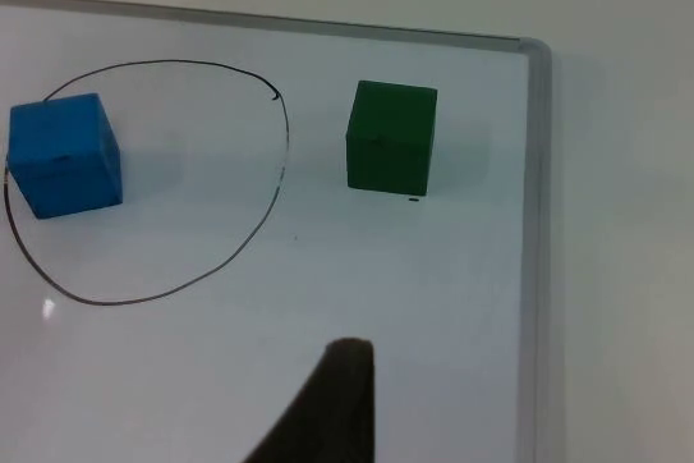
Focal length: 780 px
> If you average the pixel positions of the blue cube at (64, 151) and the green cube at (390, 134), is the result to the left or right of the blue cube at (64, 151)?
1: left
2: right
2: right
> Which side of the blue cube at (64, 151), left or right, should a spoon go if it must sit between the blue cube at (64, 151) and the green cube at (390, 134) in the picture?
1: right
2: left
1: right
